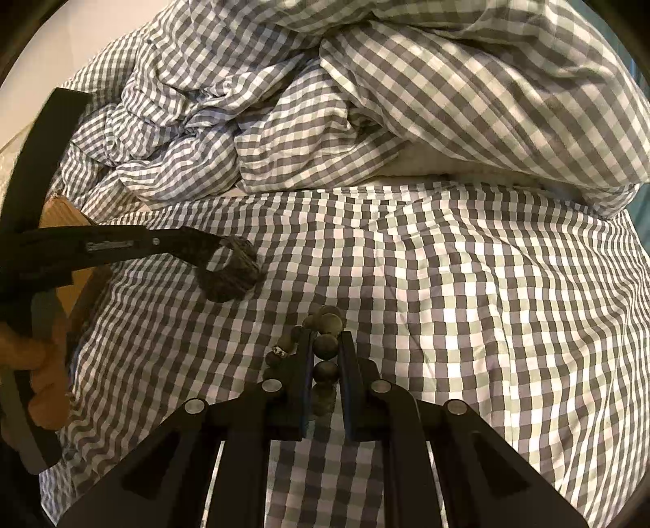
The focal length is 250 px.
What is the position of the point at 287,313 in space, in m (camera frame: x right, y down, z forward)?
(-0.029, 0.032, 0.194)

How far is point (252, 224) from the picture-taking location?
0.267m

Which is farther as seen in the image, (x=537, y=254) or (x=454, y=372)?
(x=537, y=254)

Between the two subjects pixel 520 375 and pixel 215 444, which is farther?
pixel 520 375

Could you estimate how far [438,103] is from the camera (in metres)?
0.130

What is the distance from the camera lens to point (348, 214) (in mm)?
257

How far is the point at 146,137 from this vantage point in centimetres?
27.5

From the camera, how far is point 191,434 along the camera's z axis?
4.9cm

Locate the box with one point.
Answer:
(61, 211)

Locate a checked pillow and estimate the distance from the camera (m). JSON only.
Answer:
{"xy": [488, 102], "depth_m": 0.103}

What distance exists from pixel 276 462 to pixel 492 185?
0.291 meters

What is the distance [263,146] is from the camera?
270mm

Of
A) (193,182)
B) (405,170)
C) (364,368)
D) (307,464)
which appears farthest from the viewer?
(193,182)

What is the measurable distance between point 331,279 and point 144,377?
0.193 metres

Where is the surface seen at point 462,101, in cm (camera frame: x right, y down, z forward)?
(8.8, -11.0, 11.5)

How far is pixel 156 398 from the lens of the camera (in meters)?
0.154

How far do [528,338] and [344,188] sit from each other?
0.785ft

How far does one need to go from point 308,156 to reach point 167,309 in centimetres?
21.6

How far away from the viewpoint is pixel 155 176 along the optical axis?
0.323 m
